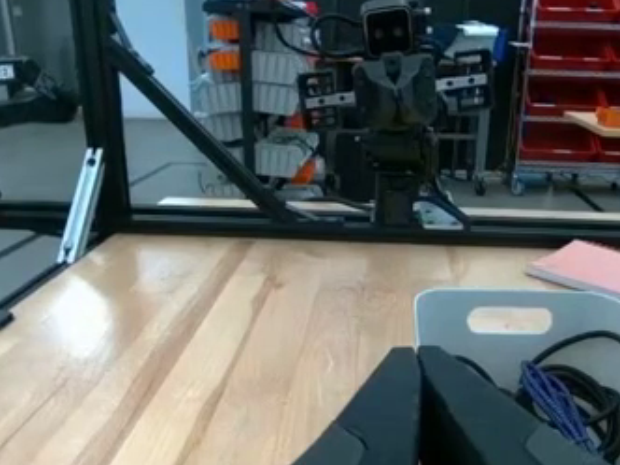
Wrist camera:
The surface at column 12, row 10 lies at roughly 452.1 cm from the camera.
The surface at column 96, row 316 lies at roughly 54.1 cm from the camera.
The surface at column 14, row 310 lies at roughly 55.3 cm from the camera.
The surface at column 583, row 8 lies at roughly 342.8 cm from the camera.
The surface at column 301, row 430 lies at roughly 37.6 cm from the camera.
